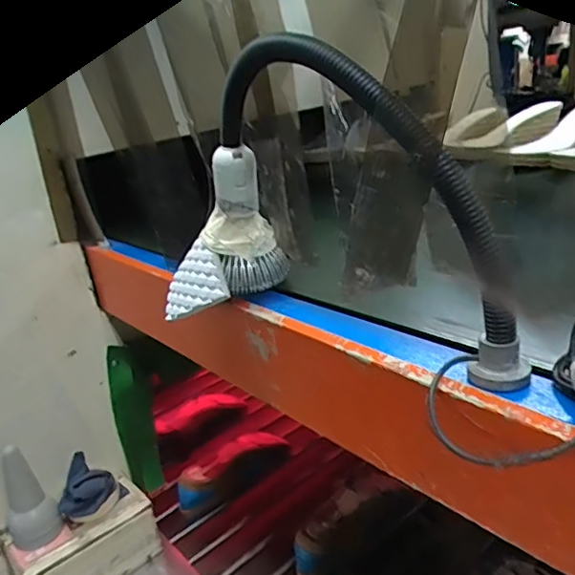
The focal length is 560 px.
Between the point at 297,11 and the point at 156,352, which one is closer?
the point at 297,11

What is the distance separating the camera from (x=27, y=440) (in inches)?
34.18

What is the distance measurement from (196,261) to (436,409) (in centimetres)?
26.1

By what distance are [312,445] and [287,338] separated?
76.5cm

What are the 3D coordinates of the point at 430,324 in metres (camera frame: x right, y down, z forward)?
(0.136, 0.035, 0.531)

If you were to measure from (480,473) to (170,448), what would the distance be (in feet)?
3.080

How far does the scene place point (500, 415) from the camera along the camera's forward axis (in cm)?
31.9

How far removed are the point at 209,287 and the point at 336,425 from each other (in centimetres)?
16.7

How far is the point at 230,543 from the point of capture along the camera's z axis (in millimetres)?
1086

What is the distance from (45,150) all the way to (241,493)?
0.704m

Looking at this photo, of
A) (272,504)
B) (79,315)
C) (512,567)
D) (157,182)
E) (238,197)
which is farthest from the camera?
(272,504)

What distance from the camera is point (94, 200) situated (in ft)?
2.774

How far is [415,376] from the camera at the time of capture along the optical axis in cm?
36.6

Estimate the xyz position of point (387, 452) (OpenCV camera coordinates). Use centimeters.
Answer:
(8.1, 13.4, 45.5)

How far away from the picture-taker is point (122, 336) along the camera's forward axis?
90.3 centimetres

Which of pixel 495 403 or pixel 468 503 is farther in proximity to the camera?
pixel 468 503

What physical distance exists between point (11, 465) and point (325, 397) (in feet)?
1.783

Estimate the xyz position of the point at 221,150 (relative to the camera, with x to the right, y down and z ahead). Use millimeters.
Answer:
(-56, -116, 475)

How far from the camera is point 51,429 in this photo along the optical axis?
89.0 cm

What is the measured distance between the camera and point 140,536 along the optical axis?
0.855m

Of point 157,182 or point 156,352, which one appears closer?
point 157,182

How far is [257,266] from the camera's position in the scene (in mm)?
505

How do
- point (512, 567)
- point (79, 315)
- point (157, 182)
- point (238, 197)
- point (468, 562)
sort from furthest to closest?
point (468, 562) → point (79, 315) → point (512, 567) → point (157, 182) → point (238, 197)
